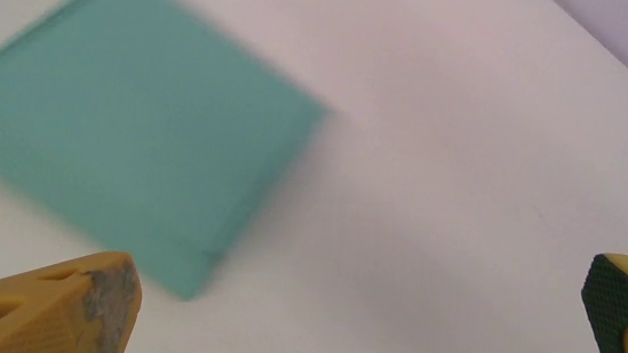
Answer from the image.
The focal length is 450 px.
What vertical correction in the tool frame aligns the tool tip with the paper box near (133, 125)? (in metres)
Down 0.052 metres
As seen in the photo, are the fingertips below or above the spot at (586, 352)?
Above
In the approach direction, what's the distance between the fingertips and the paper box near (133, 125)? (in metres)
0.167 metres
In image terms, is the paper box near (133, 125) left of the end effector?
Yes
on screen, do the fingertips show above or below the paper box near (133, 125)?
Below
